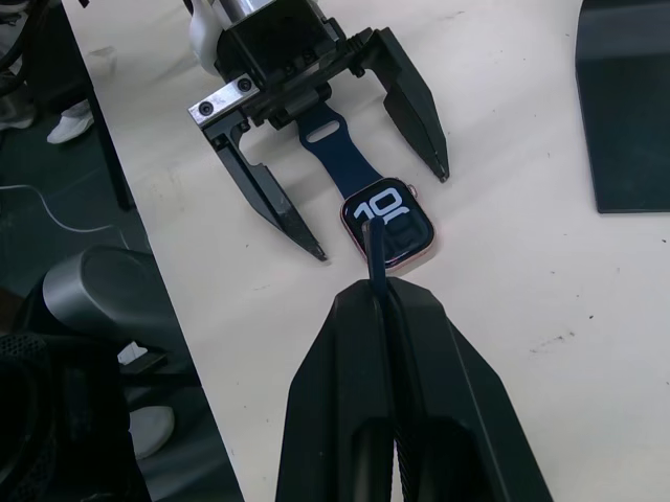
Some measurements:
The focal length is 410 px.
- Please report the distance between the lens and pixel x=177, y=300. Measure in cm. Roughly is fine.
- roughly 20 cm
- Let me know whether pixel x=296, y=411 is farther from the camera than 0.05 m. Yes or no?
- yes
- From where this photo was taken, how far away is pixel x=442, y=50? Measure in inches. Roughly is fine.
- roughly 9 in
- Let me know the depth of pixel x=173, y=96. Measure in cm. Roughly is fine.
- roughly 27 cm
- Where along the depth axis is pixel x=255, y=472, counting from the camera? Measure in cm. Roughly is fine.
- roughly 16 cm
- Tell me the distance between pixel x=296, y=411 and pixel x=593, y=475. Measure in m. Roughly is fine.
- roughly 0.13 m
